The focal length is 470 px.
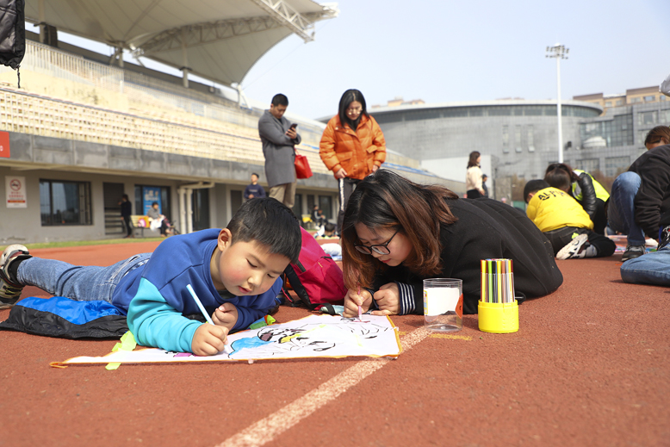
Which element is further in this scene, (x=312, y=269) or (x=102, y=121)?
(x=102, y=121)

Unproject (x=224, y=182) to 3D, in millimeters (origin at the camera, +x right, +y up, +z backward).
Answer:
(-4795, 1791, -20531)

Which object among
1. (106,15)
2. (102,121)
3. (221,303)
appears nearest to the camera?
(221,303)

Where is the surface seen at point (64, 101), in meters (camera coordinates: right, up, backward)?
(-8.19, 3.70, -14.32)

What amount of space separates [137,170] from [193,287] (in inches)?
595

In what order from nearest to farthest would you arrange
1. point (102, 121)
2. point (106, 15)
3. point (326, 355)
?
point (326, 355) → point (102, 121) → point (106, 15)

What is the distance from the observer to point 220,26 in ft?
101

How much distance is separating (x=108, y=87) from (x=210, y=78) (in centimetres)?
2078

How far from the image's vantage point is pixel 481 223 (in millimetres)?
2490

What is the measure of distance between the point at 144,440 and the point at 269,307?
1505mm

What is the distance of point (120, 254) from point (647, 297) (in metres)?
8.16

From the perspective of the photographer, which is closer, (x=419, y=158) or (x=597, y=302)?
(x=597, y=302)

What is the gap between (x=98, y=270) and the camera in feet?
9.27

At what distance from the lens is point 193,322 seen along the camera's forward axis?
2016 mm

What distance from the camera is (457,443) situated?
1.16 metres

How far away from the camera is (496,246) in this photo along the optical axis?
2480mm

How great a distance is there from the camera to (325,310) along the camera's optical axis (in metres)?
2.84

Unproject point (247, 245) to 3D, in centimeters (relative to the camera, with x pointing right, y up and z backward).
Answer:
(-37, -10, -201)

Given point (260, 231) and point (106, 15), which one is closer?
point (260, 231)

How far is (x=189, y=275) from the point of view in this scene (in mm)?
2105

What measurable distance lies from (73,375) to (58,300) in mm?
969

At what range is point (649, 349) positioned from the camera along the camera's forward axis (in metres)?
1.88

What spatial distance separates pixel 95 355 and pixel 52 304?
653 mm
